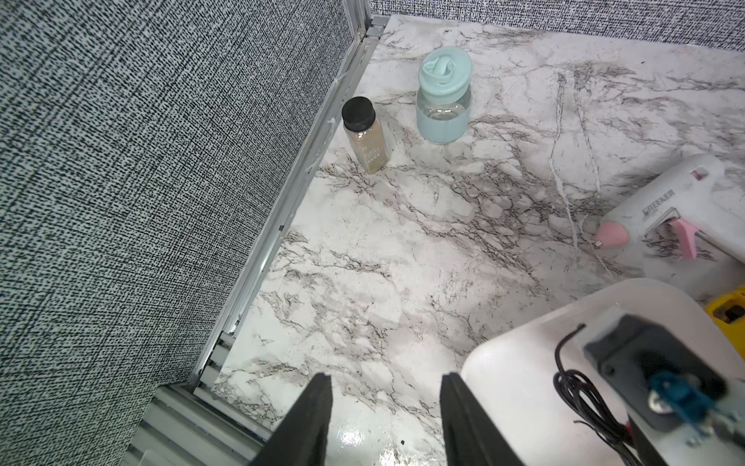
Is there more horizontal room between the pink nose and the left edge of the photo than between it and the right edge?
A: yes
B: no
A: yes
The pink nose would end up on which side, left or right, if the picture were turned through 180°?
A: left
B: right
A: left
